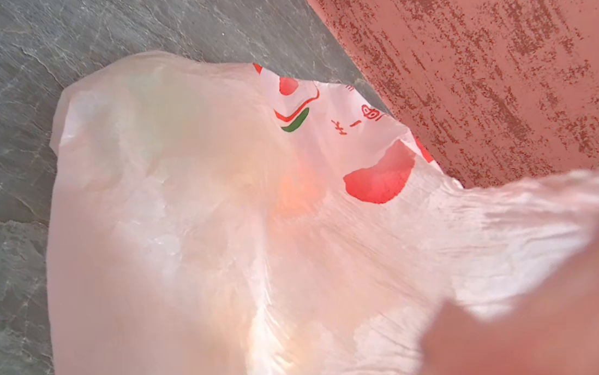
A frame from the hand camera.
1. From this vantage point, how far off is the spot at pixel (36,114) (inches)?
8.5 inches.
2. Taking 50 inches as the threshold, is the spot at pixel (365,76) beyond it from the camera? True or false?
False
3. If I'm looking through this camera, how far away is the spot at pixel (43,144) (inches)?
Approximately 8.4 inches.
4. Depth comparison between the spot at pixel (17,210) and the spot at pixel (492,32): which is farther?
The spot at pixel (492,32) sits farther back.
